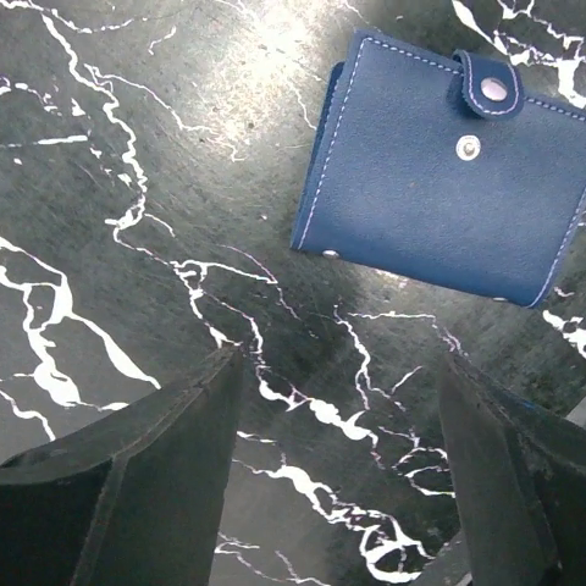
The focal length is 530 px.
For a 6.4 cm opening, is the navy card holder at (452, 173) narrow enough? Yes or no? no
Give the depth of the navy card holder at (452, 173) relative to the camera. about 19.4 cm
